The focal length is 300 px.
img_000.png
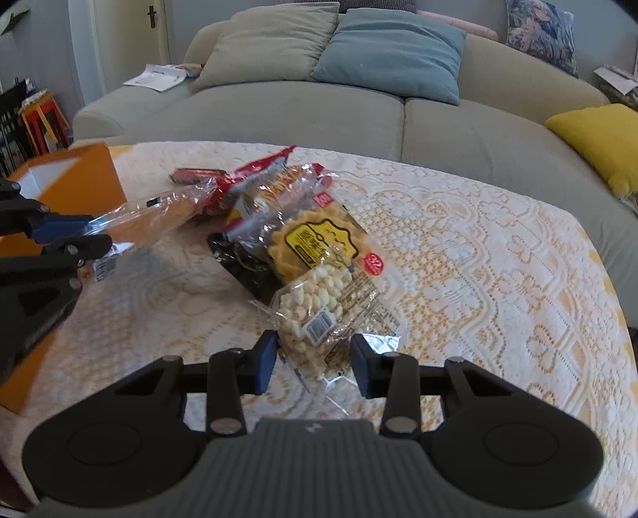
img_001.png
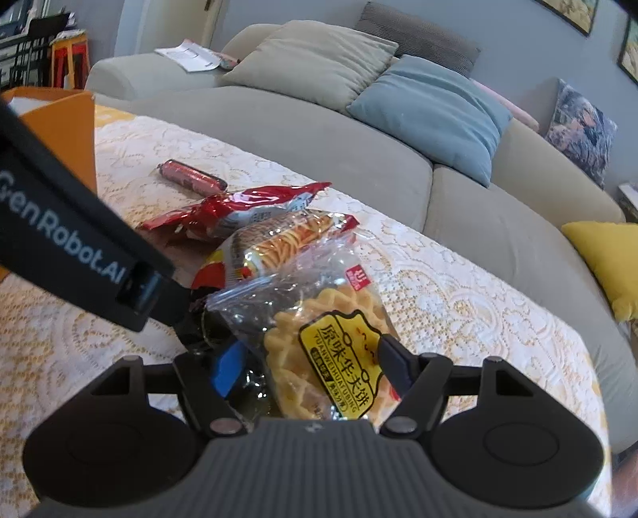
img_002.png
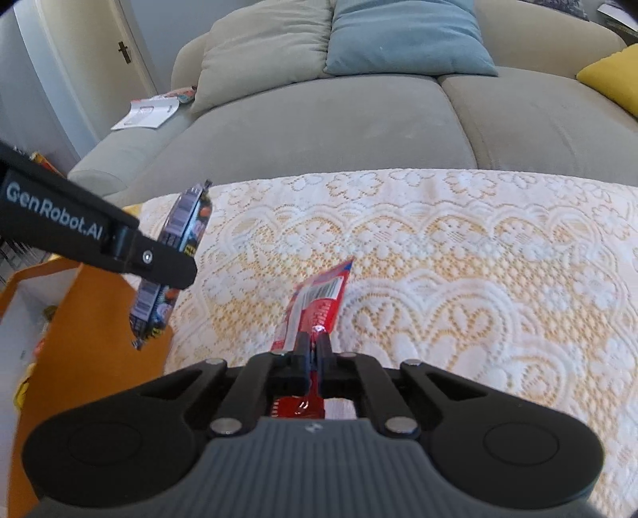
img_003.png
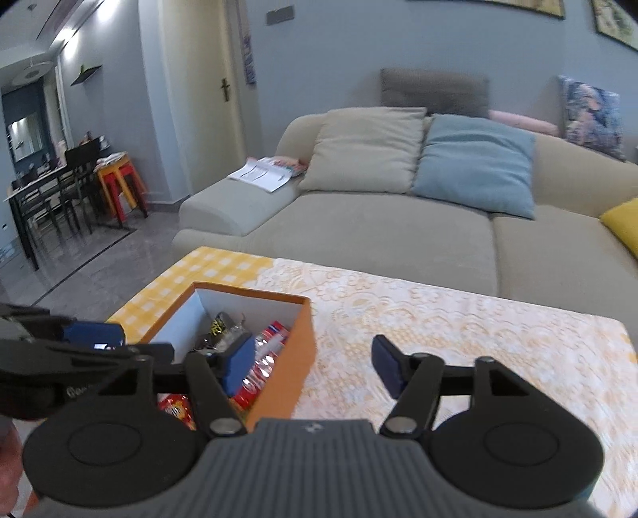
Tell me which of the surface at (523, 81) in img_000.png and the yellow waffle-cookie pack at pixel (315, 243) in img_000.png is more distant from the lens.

the surface at (523, 81) in img_000.png

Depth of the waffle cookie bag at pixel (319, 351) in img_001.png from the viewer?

0.135 meters

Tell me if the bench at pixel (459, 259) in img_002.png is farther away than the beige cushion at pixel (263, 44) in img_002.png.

no

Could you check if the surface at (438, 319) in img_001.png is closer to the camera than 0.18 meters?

no

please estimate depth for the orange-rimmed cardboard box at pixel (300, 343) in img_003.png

0.395 meters

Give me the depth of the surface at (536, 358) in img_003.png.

0.391 meters

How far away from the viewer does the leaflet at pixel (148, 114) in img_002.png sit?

0.746 meters

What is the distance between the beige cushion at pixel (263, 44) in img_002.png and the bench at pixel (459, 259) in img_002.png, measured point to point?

0.799 meters

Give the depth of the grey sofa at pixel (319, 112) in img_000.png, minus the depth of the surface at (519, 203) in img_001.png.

-0.167 meters

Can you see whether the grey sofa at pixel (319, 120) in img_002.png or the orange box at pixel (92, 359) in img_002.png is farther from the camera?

the grey sofa

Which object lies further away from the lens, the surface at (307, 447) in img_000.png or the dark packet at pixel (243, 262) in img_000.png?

the dark packet at pixel (243, 262) in img_000.png

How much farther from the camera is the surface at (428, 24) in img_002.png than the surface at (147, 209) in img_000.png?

0.315 meters

